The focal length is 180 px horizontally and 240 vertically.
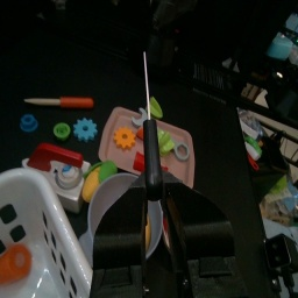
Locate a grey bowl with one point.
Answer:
(103, 201)

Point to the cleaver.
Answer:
(150, 153)

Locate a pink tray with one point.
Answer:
(135, 141)

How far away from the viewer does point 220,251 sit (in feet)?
0.232

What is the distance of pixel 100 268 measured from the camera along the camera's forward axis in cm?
6.9

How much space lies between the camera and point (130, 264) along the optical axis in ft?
0.228

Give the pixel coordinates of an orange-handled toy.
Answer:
[65, 103]

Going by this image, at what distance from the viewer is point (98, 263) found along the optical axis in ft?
0.228
